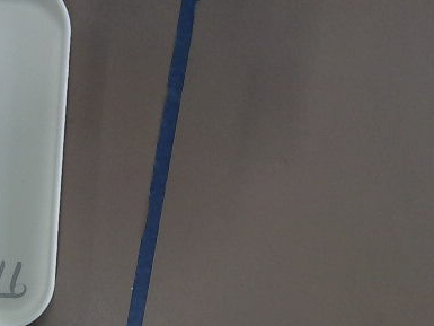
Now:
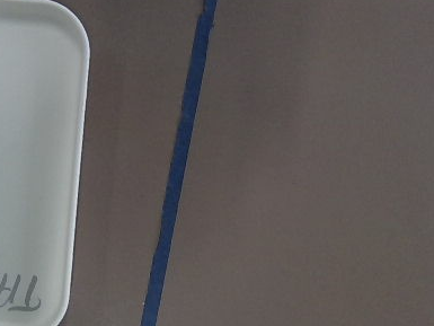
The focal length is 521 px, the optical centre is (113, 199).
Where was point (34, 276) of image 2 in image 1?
[18, 262]
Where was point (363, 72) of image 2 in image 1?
[355, 46]
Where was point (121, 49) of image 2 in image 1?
[103, 25]
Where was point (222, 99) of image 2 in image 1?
[209, 76]
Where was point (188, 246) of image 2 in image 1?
[177, 229]
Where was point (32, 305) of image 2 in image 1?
[17, 291]
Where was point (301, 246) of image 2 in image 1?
[292, 227]
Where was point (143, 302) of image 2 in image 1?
[131, 287]
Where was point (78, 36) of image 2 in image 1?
[58, 13]
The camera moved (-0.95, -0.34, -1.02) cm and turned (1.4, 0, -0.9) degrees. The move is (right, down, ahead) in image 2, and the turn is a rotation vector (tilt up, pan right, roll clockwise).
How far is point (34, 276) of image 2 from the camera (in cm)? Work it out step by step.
Match in image 1: (18, 262)
Lens distortion: small
Without the rotation = (18, 262) rotated by (-1.4, 0, 0.9) degrees = (17, 273)
Parallax in x = 17 - 34 = -17 px
Pixels from centre = 17 - 113 = -96 px
Depth = (focal length * move right - pixels from centre * move ahead) / parallax = (521 * (-0.95) - (-96) * (-1.02)) / (-17) = (-494.95 - 97.92) / (-17) = -592.87 / (-17) = 34.9 cm
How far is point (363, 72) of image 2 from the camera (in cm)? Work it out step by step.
Match in image 1: (355, 46)
Lens distortion: small
Without the rotation = (355, 46) rotated by (-1.4, 0, 0.9) degrees = (356, 64)
Parallax in y = 64 - 72 = -8 px, too small to triangulate
Depth: about 34.3 cm
